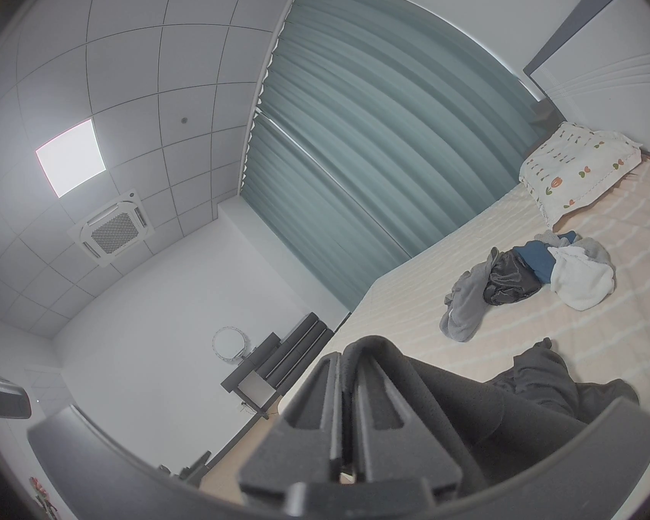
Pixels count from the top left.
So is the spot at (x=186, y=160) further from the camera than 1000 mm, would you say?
yes
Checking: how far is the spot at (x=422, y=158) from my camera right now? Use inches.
That's 52.1 in.
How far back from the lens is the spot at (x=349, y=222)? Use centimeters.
Roughly 216.8 cm.
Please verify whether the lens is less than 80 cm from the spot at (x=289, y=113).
no
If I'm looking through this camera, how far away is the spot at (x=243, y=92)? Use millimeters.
The spot at (x=243, y=92) sits about 1719 mm away.
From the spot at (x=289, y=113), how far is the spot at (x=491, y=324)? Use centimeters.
That's roughly 238.4 cm.
